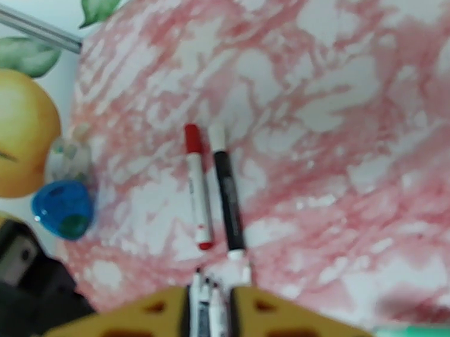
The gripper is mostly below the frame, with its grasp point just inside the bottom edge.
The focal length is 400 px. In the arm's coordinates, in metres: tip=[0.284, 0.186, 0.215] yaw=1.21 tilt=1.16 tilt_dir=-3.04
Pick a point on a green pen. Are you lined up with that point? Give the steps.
Green pen: pixel (436, 336)
Where the gripper would land if it went straight down: (437, 278)
Offset right in the image ≈ 0.000 m
Offset up in the image ≈ -0.040 m
Image right, in the arm's axes = (cos(yaw), sin(yaw)) = (cos(1.21), sin(1.21)) = (0.353, 0.936)
Image up, in the arm's axes = (-sin(yaw), cos(yaw)) = (-0.936, 0.353)
Move = offset right × image right + offset up × image up = 0.000 × (0.353, 0.936) + (-0.040) × (-0.936, 0.353) = (0.037, -0.014) m
Goal = tip + move = (0.284, 0.186) + (0.037, -0.014) = (0.321, 0.172) m
Distance to move = √(0.037² + (-0.014)²) = 0.040 m
Lined up (within 0.02 m)? 0.040 ≥ 0.02, so no
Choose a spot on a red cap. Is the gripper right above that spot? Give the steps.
Red cap: pixel (193, 139)
Where the gripper would land if it went straight down: (437, 278)
Offset right in the image ≈ -0.234 m
Offset up in the image ≈ 0.179 m
Image right, in the arm's axes = (cos(yaw), sin(yaw)) = (cos(1.21), sin(1.21)) = (0.353, 0.936)
Image up, in the arm's axes = (-sin(yaw), cos(yaw)) = (-0.936, 0.353)
Move = offset right × image right + offset up × image up = -0.234 × (0.353, 0.936) + 0.179 × (-0.936, 0.353) = (-0.250, -0.156) m
Goal = tip + move = (0.284, 0.186) + (-0.250, -0.156) = (0.034, 0.030) m
Distance to move = √((-0.250)² + (-0.156)²) = 0.295 m
Lined up (within 0.02 m)? 0.295 ≥ 0.02, so no
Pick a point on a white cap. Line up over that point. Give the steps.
White cap: pixel (217, 135)
Where the gripper would land if it went straight down: (437, 278)
Offset right in the image ≈ -0.200 m
Offset up in the image ≈ 0.174 m
Image right, in the arm's axes = (cos(yaw), sin(yaw)) = (cos(1.21), sin(1.21)) = (0.353, 0.936)
Image up, in the arm's axes = (-sin(yaw), cos(yaw)) = (-0.936, 0.353)
Move = offset right × image right + offset up × image up = -0.200 × (0.353, 0.936) + 0.174 × (-0.936, 0.353) = (-0.233, -0.126) m
Goal = tip + move = (0.284, 0.186) + (-0.233, -0.126) = (0.051, 0.060) m
Distance to move = √((-0.233)² + (-0.126)²) = 0.265 m
Lined up before the move (within 0.02 m)? 0.265 ≥ 0.02, so no
